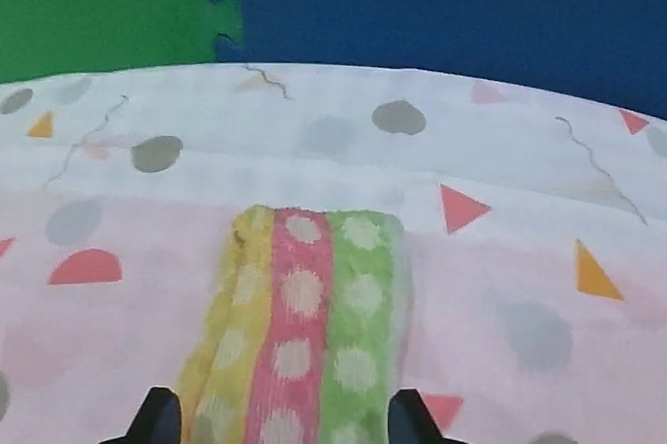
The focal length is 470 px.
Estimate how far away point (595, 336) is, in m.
0.168
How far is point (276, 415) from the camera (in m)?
0.138
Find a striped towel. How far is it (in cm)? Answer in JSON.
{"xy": [288, 379], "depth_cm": 14.5}
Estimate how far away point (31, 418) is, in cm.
16.6
